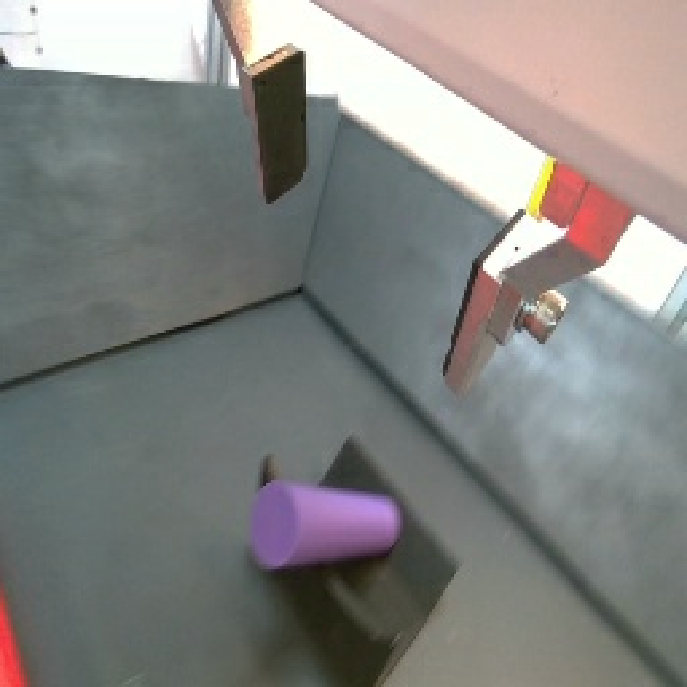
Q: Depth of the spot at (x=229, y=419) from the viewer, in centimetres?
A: 40.2 centimetres
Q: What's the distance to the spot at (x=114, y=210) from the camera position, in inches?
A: 16.5 inches
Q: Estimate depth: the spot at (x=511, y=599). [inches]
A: 14.0 inches
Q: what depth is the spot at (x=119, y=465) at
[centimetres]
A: 34.1 centimetres
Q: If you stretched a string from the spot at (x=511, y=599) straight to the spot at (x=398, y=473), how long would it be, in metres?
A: 0.126 metres
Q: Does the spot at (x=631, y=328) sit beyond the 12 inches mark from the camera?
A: Yes
